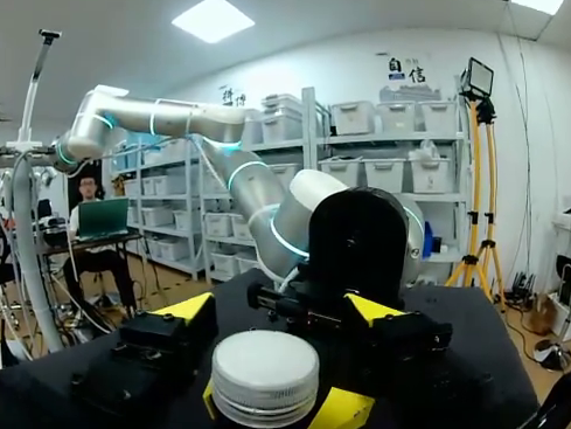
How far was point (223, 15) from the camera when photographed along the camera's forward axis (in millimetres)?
1608

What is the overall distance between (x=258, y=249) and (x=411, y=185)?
4.808ft

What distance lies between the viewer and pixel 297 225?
0.32 meters

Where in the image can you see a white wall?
[556,111]

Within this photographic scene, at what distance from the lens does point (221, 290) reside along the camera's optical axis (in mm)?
599

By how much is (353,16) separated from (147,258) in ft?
12.48

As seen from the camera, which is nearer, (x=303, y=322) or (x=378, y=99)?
(x=303, y=322)

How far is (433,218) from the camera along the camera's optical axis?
182.0 cm

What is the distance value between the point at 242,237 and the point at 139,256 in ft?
7.20

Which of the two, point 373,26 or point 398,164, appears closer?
point 398,164

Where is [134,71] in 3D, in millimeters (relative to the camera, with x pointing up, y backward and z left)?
(1952, -2490, 2057)

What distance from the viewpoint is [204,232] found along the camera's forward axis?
2.35 m

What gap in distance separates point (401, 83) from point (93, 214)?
2630 mm

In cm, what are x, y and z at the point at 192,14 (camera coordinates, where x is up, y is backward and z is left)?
(174.0, -150.2, 80.6)

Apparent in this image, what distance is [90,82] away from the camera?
2383 millimetres

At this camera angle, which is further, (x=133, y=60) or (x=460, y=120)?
(x=133, y=60)

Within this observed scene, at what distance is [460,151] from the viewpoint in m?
1.51

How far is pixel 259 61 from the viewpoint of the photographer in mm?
2533
